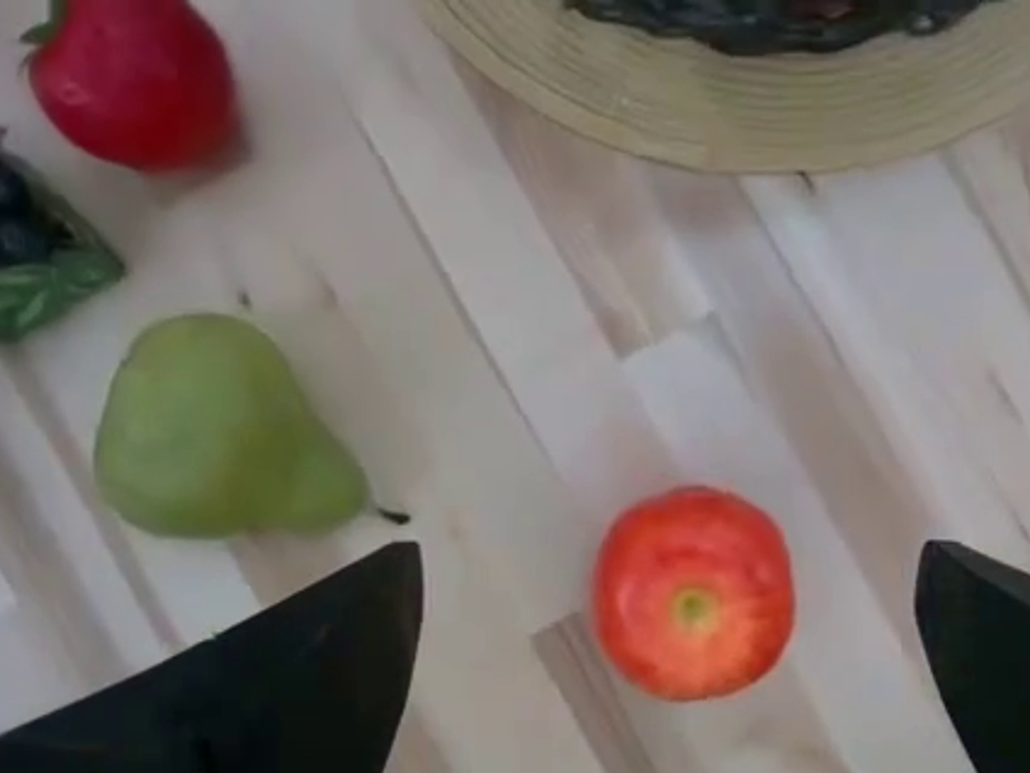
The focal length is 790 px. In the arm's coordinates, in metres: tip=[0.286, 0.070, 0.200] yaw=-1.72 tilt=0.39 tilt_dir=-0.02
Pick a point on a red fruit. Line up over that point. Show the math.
Red fruit: at (695, 591)
Where the gripper would land: (657, 511)
Offset right in the picture ~ 0.012 m
Offset up in the picture ~ -0.026 m
Picture right, in the arm's axes = (cos(yaw), sin(yaw)) = (cos(-1.72), sin(-1.72)) = (-0.149, -0.989)
Picture up, in the arm's axes = (-sin(yaw), cos(yaw)) = (0.989, -0.149)
Move = offset right * picture right + offset up * picture up = 0.012 * (-0.149, -0.989) + (-0.026) * (0.989, -0.149) = (-0.028, -0.008) m
New position = tip + move = (0.286, 0.070) + (-0.028, -0.008) = (0.258, 0.062) m
Length of the move = sqrt((-0.028)**2 + (-0.008)**2) = 0.029 m
Lined up already (within 0.02 m)? 0.029 >= 0.02, so no
